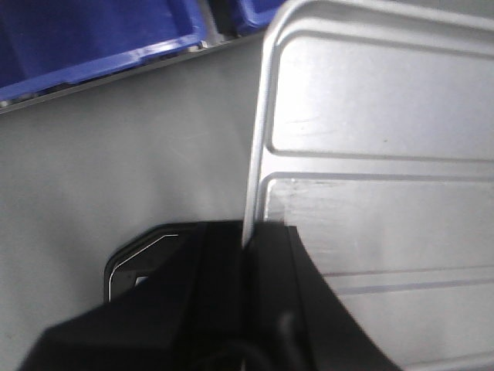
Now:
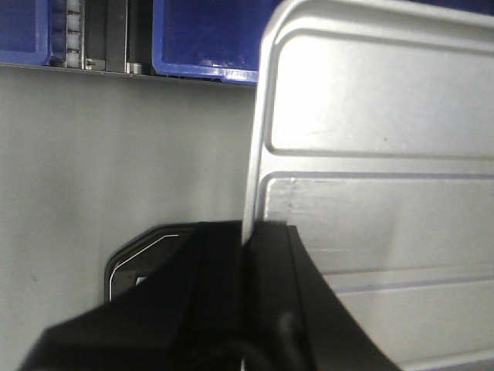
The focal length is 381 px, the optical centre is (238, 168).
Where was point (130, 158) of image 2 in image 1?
[129, 157]
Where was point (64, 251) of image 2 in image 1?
[63, 251]
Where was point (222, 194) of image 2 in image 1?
[222, 193]
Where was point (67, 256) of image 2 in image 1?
[67, 256]
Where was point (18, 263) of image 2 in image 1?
[17, 263]
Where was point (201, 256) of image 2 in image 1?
on the gripper
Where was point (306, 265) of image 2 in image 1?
on the gripper
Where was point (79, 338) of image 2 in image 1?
on the gripper
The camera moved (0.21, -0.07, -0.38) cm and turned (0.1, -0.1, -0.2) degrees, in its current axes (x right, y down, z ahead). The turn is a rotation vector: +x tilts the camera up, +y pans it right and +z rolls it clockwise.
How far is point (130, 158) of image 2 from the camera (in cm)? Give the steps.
Match in image 1: (129, 157)
Lens distortion: small
With the camera's turn undone = (129, 157) rotated by (-0.1, 0.1, 0.2) degrees = (130, 157)
Disparity in y = 157 - 158 = -1 px, too small to triangulate
Depth by eye ≈ 98.5 cm
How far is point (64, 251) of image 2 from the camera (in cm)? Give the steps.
Match in image 1: (63, 251)
Lens distortion: small
With the camera's turn undone = (63, 251) rotated by (-0.1, 0.1, 0.2) degrees = (63, 251)
Disparity in x = 63 - 64 = -1 px, too small to triangulate
Depth by eye ≈ 97.8 cm
